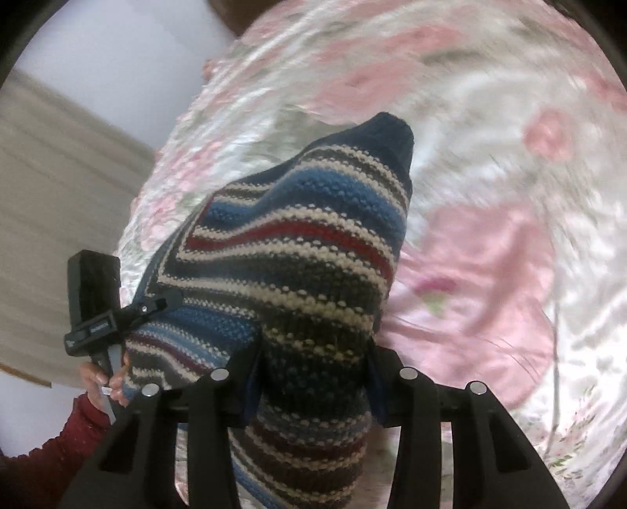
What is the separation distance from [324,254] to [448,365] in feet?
0.40

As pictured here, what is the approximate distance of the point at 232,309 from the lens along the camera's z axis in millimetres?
137

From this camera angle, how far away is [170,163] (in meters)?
0.72

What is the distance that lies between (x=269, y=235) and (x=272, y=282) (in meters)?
0.03

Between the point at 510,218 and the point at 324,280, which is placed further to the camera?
the point at 510,218

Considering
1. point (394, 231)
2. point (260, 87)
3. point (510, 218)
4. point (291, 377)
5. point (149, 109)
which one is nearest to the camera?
point (291, 377)

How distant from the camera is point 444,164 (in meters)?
0.20

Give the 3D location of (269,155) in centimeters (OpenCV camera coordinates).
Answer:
(-7.9, -20.1, 39.4)

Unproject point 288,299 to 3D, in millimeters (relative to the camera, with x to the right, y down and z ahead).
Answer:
(-11, 14, 103)

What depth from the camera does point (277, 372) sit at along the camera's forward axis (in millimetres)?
93

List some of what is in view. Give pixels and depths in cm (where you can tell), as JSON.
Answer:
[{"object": "pale wall", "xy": [98, 59]}, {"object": "dark navy cuff", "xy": [388, 137]}, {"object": "dark red sleeve", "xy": [59, 443]}, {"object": "sweater", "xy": [306, 251], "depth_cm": 10.9}, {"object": "bedspread", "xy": [490, 274], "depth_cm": 14.1}]

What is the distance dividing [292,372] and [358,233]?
67mm

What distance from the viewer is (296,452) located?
0.09 meters

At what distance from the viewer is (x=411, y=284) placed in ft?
0.60

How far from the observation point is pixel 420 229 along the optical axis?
19.3 centimetres

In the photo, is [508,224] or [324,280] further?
[508,224]

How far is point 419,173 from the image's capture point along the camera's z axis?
0.21m

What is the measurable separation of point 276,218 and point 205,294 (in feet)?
0.27
